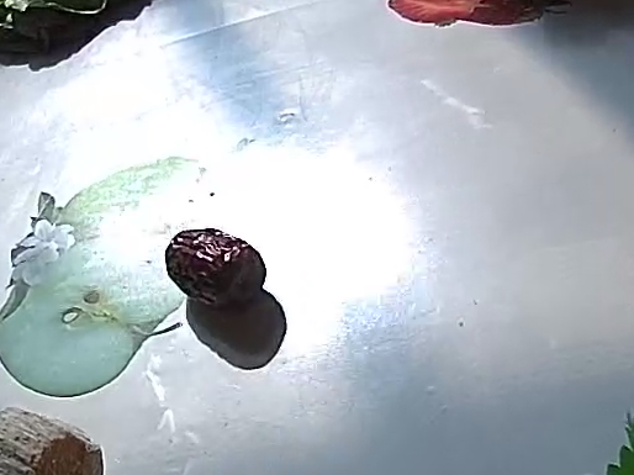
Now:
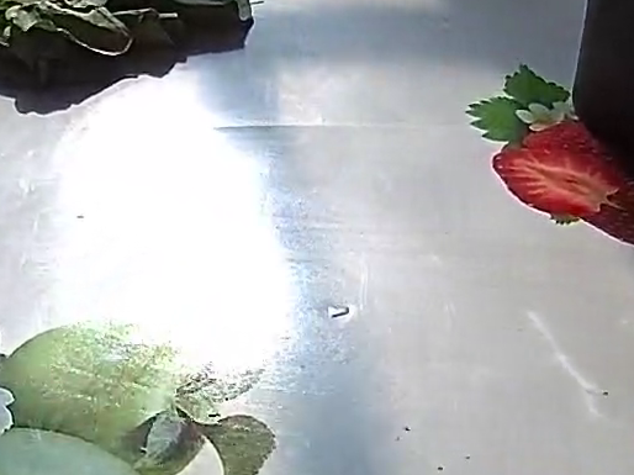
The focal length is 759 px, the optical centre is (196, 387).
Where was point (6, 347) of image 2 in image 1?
[61, 202]
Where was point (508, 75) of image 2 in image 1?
out of view
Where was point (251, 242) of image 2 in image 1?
[220, 96]
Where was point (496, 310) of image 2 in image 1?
[400, 87]
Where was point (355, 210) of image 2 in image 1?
[291, 58]
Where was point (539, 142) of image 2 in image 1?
out of view
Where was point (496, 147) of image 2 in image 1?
out of view
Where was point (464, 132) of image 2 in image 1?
out of view
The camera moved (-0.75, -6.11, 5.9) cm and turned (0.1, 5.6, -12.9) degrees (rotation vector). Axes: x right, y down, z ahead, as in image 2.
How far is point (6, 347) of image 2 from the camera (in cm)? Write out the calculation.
Same point in image 1: (61, 202)
Lens distortion: small
Corrected for the turn = (61, 202) rotated by (-0.1, -5.6, 12.9) degrees = (30, 165)
Shift in y = 165 - 347 = -182 px
Pixels from centre = 165 - 387 = -222 px
Depth = (focal length * move down - pixels from centre * move ahead) / shift = (759 * (-6.11) - (-222) * 5.9) / (-182) = (-4637.49 - (-1309.8)) / (-182) = -3327.69 / (-182) = 18.3 cm
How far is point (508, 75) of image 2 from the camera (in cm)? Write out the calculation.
Same point in image 1: out of view, so can't triangulate
Depth by eye: about 22.7 cm
